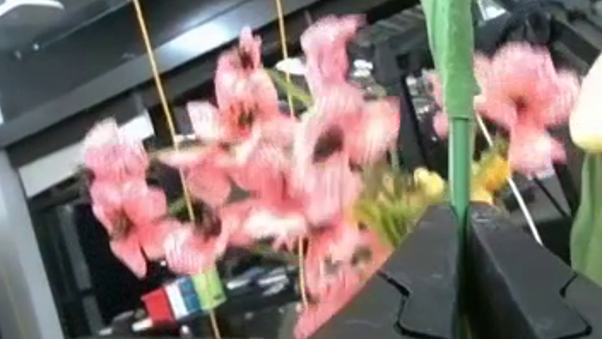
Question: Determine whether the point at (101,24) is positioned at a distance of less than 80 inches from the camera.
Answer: No.

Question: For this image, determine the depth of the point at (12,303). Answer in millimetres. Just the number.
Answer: 3826

